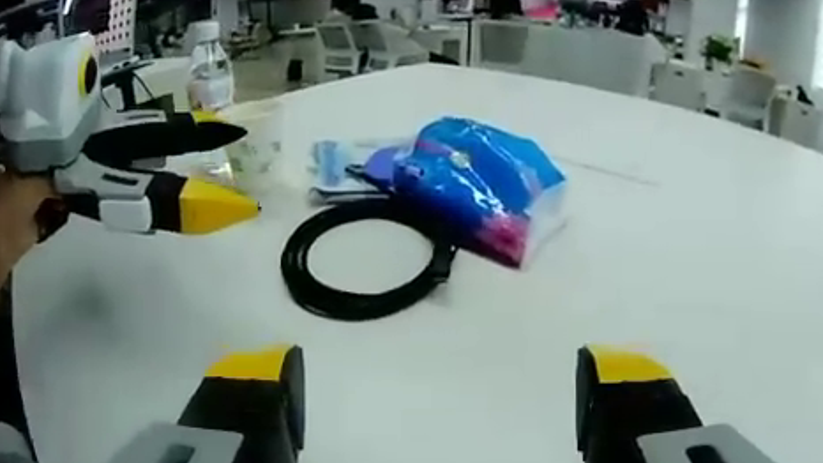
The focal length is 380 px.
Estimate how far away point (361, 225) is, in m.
0.31
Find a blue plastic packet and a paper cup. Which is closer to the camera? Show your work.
Blue plastic packet: pixel (479, 177), depth: about 29.0 cm
Paper cup: pixel (255, 156), depth: about 33.2 cm
Comparison: 29.0 < 33.2
Closer to the camera: blue plastic packet
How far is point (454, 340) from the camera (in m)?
0.20
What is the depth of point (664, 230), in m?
0.31
